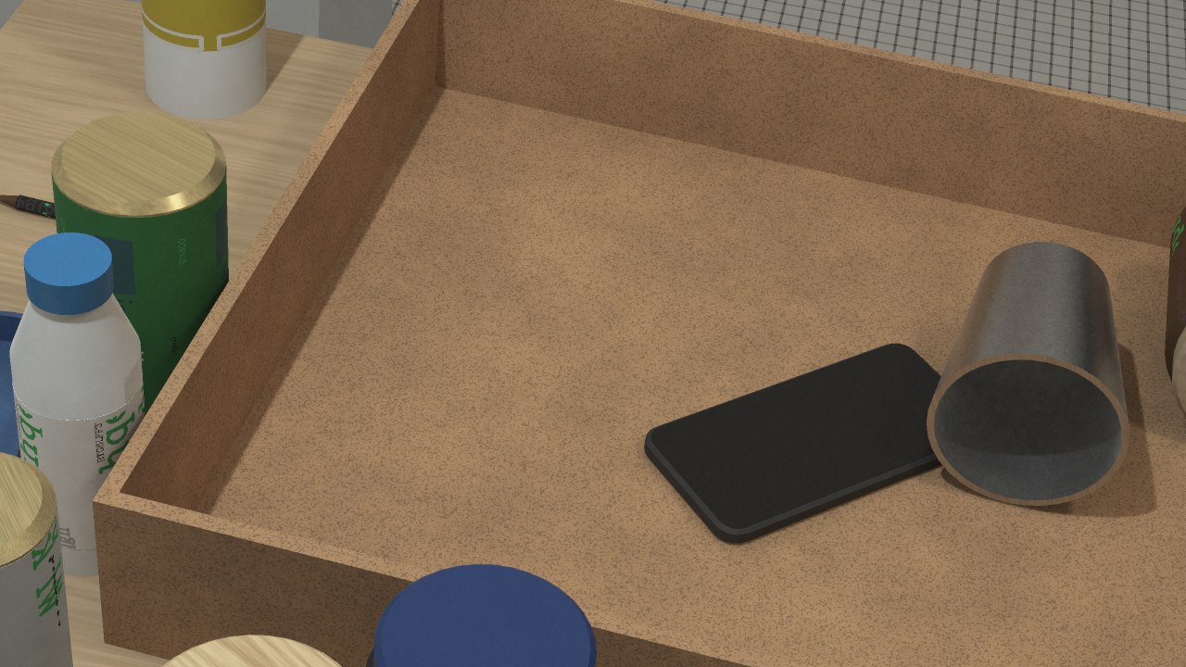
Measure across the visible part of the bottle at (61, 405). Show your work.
Real size ≈ 4.5 cm
Edges: (16, 408), (143, 400)
Size in the image = √((143 − 16)² + (408 − 400)²) = 127 px
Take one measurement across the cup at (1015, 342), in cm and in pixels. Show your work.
Real size ≈ 11.2 cm
Edges: (1003, 251), (1038, 505)
Size in the image = √((1038 − 1003)² + (505 − 251)²) = 256 px
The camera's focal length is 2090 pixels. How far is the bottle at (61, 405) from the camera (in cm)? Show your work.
Distance from the camera = focal length × real size / size in the image = 2090 × 4.5 / 127 = 74.1 cm
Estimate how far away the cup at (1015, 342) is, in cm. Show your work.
Distance from the camera = focal length × real size / size in the image = 2090 × 11.2 / 256 = 91.4 cm
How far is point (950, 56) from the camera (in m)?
2.547
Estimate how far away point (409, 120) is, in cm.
103.2
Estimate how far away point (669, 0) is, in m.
2.582
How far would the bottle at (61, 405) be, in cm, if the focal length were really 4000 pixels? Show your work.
Distance from the camera = focal length × real size / size in the image = 4000 × 4.5 / 127 = 141.7 cm
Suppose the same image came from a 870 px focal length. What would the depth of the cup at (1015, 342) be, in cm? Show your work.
Distance from the camera = focal length × real size / size in the image = 870 × 11.2 / 256 = 38.1 cm
